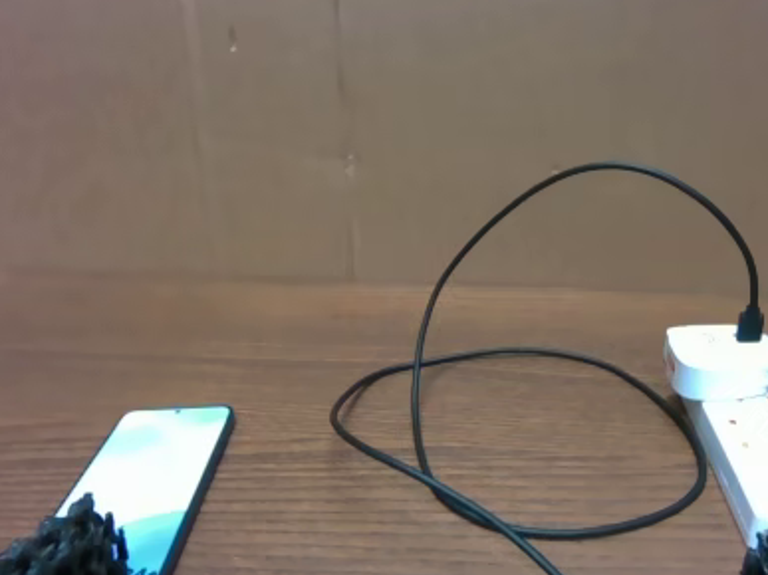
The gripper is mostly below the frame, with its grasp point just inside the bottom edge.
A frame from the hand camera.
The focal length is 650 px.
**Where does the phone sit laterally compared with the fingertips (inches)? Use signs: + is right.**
-7.0

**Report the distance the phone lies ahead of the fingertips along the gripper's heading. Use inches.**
9.1

